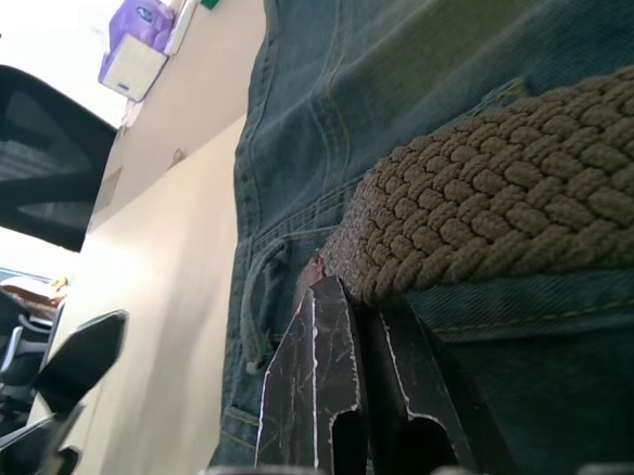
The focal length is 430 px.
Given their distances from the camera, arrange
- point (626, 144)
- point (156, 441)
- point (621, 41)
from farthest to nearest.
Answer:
point (156, 441)
point (621, 41)
point (626, 144)

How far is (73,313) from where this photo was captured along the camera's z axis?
21.09 inches

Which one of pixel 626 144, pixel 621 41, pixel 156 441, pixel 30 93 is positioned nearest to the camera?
pixel 626 144

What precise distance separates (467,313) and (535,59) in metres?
0.074

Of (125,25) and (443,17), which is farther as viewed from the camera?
(125,25)

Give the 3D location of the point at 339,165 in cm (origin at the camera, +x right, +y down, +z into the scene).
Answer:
(1.0, -3.2, 18.7)

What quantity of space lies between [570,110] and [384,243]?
35 millimetres

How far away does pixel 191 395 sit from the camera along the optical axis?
9.23 inches

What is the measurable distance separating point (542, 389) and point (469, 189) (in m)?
0.062

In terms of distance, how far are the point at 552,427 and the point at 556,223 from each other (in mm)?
64

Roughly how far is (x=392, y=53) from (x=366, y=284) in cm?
13.7

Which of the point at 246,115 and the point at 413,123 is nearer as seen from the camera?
the point at 413,123

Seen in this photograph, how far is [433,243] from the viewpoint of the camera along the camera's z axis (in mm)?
67

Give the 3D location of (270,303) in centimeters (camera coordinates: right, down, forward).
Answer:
(-2.0, 2.9, 19.1)

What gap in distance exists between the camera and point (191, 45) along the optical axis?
0.509 m

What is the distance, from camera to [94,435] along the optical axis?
1.078 feet

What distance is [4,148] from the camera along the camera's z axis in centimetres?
88.7

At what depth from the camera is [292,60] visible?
0.263m

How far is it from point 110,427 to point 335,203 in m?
0.258

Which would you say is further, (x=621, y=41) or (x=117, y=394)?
(x=117, y=394)

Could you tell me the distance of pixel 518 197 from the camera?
62mm

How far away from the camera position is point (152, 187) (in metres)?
0.439

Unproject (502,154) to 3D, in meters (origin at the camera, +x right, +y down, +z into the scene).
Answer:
(0.029, -0.013, 0.067)
